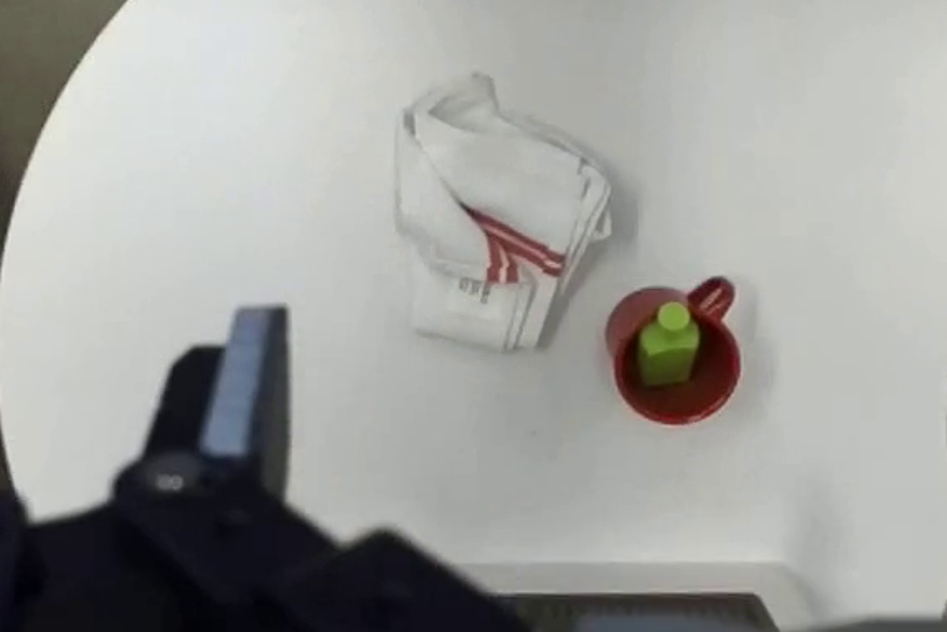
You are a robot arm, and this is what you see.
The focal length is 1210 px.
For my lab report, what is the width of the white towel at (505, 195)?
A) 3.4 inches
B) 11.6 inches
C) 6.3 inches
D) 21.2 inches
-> C
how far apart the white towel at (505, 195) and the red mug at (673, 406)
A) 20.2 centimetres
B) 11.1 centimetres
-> A
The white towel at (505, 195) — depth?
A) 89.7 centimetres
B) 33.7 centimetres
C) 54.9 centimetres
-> A
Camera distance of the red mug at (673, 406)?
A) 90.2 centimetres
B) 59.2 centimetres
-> A
